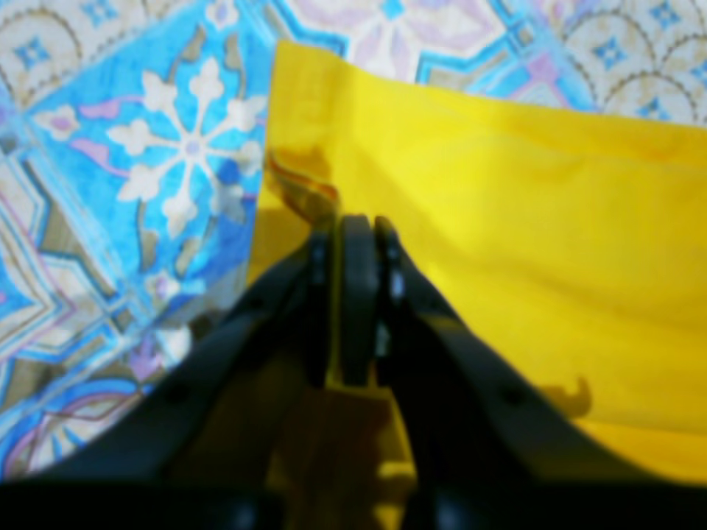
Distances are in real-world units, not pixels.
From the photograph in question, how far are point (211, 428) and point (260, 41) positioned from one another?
0.463 ft

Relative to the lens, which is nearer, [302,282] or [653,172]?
[302,282]

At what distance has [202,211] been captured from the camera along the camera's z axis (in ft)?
0.479

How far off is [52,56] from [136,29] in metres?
0.033

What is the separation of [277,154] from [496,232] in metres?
0.084

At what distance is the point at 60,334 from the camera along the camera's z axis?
14.3 centimetres

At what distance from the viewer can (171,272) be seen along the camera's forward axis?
0.144 metres

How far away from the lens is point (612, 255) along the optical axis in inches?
5.68

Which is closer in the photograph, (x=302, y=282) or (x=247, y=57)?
(x=302, y=282)

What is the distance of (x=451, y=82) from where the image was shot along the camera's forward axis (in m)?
0.150

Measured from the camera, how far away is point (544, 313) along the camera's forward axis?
145mm

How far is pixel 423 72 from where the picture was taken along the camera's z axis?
150mm

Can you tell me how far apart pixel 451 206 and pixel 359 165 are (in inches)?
1.43

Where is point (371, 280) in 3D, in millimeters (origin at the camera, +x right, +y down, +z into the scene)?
(4, 4, 95)

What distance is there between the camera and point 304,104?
0.473 ft

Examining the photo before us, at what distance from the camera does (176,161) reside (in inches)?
5.78

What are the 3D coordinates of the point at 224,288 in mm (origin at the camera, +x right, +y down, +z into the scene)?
(-46, 8, 144)

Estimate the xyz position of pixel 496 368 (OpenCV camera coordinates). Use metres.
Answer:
(0.025, 0.018, 0.069)

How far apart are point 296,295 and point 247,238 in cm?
6.2

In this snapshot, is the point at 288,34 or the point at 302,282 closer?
the point at 302,282

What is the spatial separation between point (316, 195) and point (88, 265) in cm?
8.7
